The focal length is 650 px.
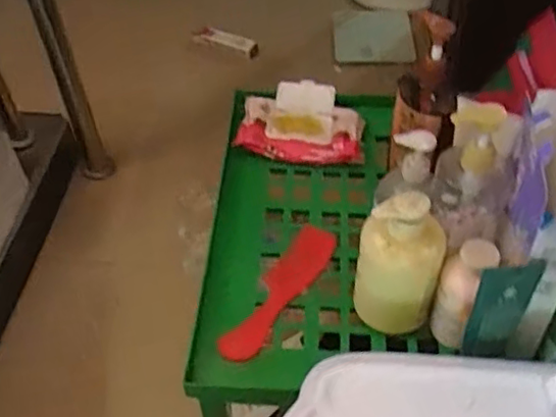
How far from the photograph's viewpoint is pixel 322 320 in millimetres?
764

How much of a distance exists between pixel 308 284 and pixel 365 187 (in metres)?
0.19

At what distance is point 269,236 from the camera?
2.753ft

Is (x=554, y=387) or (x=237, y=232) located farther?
(x=237, y=232)

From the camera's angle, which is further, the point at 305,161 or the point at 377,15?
the point at 377,15

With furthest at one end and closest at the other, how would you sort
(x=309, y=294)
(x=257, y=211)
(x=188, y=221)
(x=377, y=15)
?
(x=377, y=15)
(x=188, y=221)
(x=257, y=211)
(x=309, y=294)

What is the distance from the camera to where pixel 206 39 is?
2.12 m

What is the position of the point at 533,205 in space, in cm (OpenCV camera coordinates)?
(24.1, -0.3, 60.9)

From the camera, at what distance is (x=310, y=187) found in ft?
3.01

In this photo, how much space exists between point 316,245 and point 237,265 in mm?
103

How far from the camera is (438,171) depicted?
69.3 centimetres

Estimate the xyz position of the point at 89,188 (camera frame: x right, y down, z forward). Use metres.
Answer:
(-0.536, -0.058, 1.838)

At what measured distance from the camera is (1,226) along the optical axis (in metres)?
1.46

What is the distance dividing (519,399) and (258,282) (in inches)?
13.16

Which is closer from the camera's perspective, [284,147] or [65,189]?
[284,147]

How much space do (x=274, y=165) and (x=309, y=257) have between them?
175mm

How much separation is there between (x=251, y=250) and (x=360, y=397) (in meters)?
0.29

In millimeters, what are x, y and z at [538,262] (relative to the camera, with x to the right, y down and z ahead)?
(234, 49, 580)

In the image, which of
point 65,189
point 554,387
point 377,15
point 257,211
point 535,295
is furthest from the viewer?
point 377,15

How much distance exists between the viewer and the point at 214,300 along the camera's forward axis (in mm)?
783

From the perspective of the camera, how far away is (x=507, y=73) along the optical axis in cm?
83.2

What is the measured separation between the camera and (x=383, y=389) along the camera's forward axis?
0.58 meters

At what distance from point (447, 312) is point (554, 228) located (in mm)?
179
